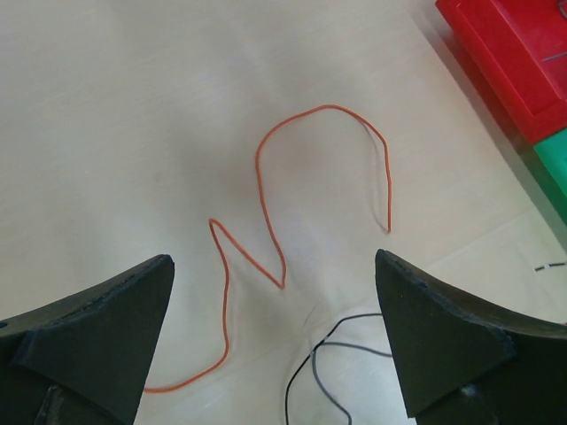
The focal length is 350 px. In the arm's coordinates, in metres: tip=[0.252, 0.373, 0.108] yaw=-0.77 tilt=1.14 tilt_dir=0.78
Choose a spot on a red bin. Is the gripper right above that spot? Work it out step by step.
Red bin: pixel (514, 53)
Spot straight below the gripper: (273, 278)
Offset right in the picture ≈ 0.154 m
Offset up in the picture ≈ 0.136 m
Picture right, in the arm's axes = (cos(yaw), sin(yaw)) = (cos(-0.77), sin(-0.77)) = (0.718, -0.696)
Picture up, in the arm's axes = (-sin(yaw), cos(yaw)) = (0.696, 0.718)
Move = offset right × picture right + offset up × picture up = 0.154 × (0.718, -0.696) + 0.136 × (0.696, 0.718) = (0.205, -0.010) m
Target = tip + move = (0.252, 0.373) + (0.205, -0.010) = (0.457, 0.363) m
Distance to move = √(0.205² + (-0.010)²) = 0.205 m
Lined up (within 0.02 m)? 0.205 ≥ 0.02, so no
